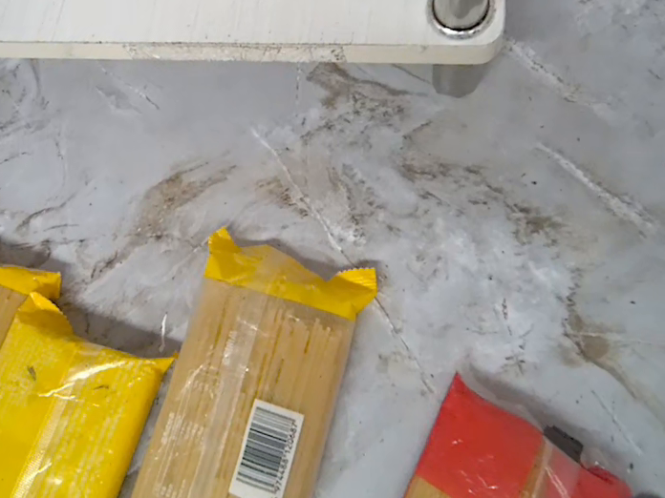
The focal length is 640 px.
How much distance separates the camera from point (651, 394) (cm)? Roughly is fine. around 31 centimeters
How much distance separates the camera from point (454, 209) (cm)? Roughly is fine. around 34 centimeters
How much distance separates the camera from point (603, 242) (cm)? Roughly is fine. around 33 centimeters
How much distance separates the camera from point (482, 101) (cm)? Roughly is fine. around 35 centimeters
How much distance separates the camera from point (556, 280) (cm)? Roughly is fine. around 33 centimeters
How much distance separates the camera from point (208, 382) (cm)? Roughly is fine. around 31 centimeters
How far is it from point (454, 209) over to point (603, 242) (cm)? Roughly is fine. around 7 centimeters
